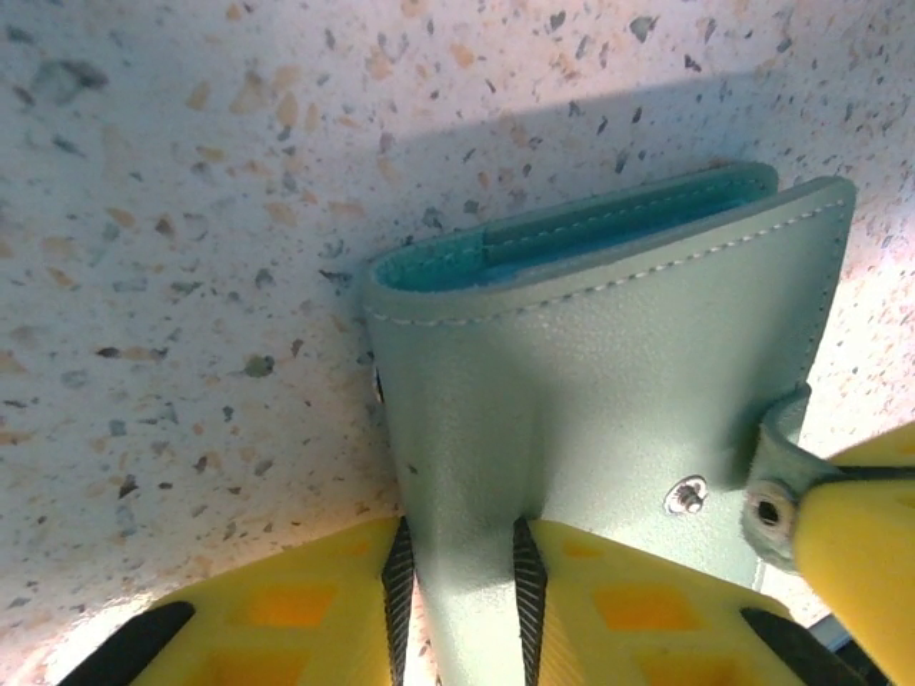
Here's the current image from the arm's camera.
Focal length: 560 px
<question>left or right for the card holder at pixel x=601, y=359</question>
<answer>Right</answer>
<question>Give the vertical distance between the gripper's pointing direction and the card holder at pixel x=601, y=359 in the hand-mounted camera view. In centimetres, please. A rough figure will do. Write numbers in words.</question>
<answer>Four centimetres up</answer>
